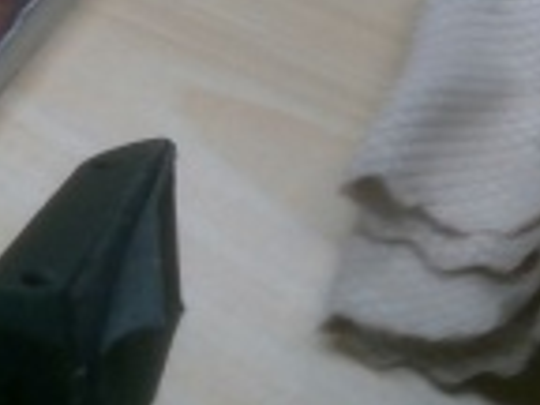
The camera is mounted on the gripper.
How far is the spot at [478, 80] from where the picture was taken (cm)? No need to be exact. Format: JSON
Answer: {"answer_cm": 16}
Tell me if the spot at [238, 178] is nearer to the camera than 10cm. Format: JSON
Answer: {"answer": false}
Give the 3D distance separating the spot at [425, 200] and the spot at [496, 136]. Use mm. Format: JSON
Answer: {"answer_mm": 20}
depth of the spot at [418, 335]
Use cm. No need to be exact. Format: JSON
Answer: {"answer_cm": 15}
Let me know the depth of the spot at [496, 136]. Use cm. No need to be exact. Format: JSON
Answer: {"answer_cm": 16}
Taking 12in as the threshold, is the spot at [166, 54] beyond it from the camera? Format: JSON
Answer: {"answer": false}
